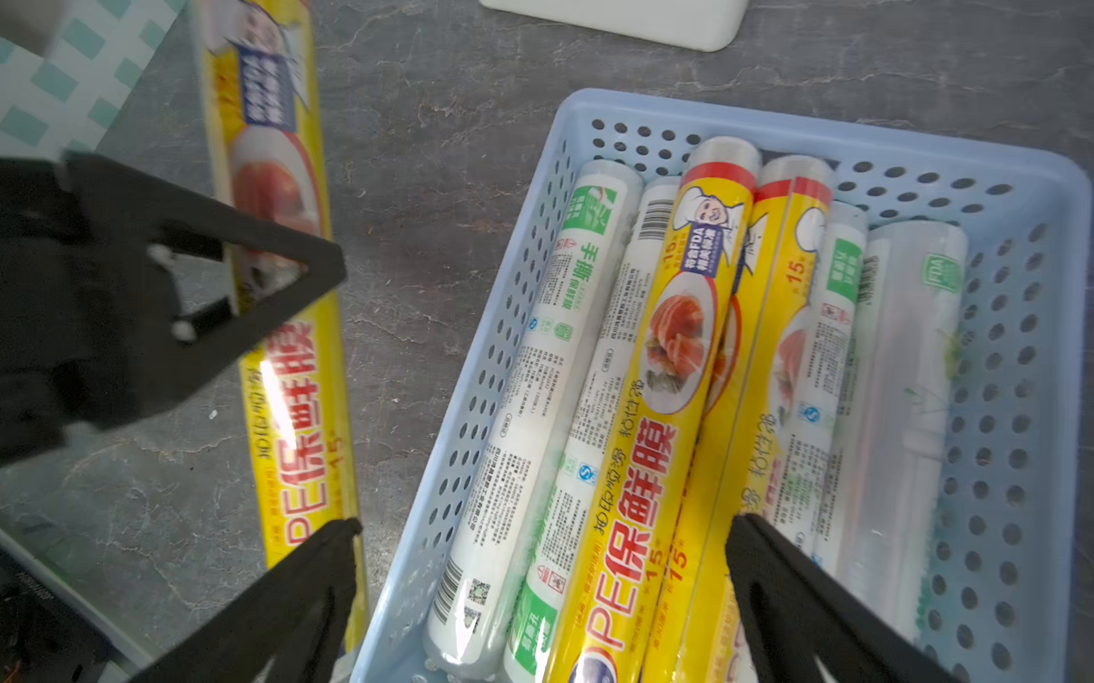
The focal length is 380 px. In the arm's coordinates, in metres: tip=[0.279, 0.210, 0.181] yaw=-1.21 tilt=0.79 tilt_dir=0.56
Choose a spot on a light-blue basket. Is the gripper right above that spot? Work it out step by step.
Light-blue basket: at (902, 169)
Where the gripper would land: (583, 502)
Gap right in the image ≈ 0.176 m
Gap up in the image ≈ 0.161 m
Image right, in the arm's axes = (cos(yaw), sin(yaw)) = (cos(-1.21), sin(-1.21)) = (0.353, -0.936)
Image up, in the arm's axes = (-sin(yaw), cos(yaw)) = (0.936, 0.353)
Move = gap right · image right + gap up · image up = 0.176 · (0.353, -0.936) + 0.161 · (0.936, 0.353) = (0.213, -0.108) m
Goal = tip + move = (0.279, 0.210) + (0.213, -0.108) = (0.492, 0.102) m
Length of the move = √(0.213² + (-0.108)²) = 0.239 m
Lined up (within 0.02 m)? 0.239 ≥ 0.02, so no
